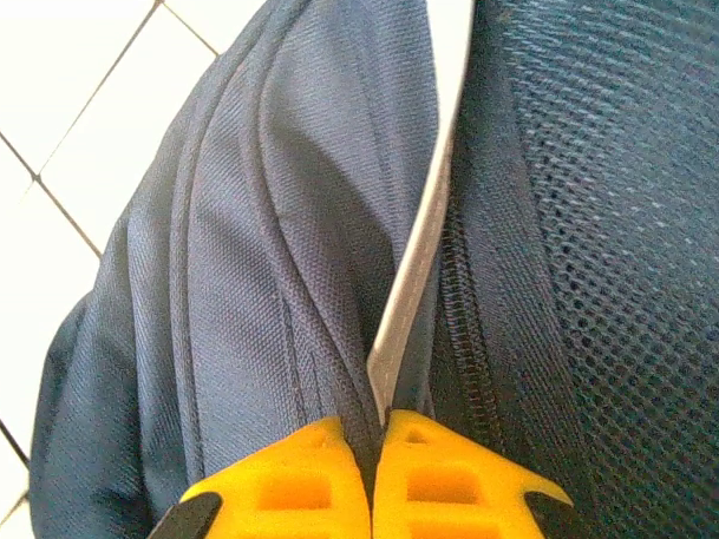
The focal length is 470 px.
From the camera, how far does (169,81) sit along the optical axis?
0.641 feet

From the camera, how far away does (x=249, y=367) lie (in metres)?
0.107

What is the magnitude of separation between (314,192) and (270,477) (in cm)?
5.9

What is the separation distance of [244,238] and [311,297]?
0.026 metres

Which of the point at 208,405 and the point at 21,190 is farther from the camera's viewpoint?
the point at 21,190

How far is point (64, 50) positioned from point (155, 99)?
5.9 centimetres

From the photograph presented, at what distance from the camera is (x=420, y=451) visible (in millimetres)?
74

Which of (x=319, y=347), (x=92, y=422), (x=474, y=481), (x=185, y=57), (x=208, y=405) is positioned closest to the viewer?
(x=474, y=481)

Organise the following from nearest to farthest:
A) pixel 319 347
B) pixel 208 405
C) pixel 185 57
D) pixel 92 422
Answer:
pixel 319 347 → pixel 208 405 → pixel 92 422 → pixel 185 57

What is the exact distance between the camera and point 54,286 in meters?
0.213

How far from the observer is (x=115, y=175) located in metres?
0.203

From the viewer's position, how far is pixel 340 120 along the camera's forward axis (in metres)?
0.109

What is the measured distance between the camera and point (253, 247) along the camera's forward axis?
0.349 ft

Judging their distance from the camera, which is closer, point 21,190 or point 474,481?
point 474,481

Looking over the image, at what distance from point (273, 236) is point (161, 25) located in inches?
6.04

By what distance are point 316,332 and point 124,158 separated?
0.158 m

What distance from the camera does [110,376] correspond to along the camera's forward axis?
0.152 metres

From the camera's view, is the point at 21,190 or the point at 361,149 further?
the point at 21,190

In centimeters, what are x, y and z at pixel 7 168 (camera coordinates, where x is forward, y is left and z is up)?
(22.3, 17.0, 4.9)

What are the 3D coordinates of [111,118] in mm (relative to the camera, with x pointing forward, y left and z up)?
(204, 109, 67)

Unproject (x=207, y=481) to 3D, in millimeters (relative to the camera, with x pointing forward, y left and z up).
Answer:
(67, 22, -31)

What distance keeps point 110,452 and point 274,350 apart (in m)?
0.089

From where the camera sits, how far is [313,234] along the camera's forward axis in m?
0.098
